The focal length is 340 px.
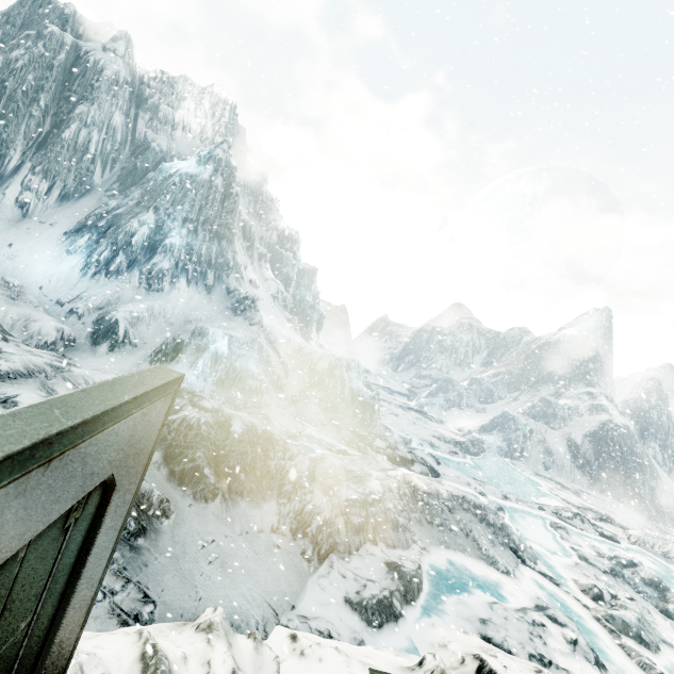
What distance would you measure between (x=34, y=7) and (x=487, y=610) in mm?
56086

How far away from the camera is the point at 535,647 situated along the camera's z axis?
1008 cm

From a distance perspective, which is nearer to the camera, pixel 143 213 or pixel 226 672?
pixel 226 672

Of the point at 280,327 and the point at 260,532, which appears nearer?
the point at 260,532

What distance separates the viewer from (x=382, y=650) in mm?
8220

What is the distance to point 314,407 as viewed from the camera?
2659cm

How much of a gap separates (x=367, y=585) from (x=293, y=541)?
2470mm

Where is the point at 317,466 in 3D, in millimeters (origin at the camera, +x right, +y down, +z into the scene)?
(-918, 6163, 16146)

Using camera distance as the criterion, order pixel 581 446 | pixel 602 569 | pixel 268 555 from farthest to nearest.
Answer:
pixel 581 446, pixel 602 569, pixel 268 555

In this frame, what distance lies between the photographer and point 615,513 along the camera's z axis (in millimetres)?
35969

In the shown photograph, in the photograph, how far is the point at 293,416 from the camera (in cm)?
2426

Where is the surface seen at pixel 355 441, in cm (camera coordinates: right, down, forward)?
(127, 738, 2406)

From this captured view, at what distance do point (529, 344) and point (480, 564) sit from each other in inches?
2881

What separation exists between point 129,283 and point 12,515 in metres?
27.0

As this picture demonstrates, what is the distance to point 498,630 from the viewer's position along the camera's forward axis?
10214 mm

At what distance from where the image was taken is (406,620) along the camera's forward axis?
9.54 meters

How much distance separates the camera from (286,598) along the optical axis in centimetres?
844

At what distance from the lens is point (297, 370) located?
27936mm

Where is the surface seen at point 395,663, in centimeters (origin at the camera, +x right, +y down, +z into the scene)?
(132, 738, 768)

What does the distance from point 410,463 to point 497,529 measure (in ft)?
25.3

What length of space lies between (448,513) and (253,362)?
13756 mm

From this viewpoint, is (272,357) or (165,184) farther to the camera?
(165,184)

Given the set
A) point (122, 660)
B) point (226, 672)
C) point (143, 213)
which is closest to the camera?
point (122, 660)
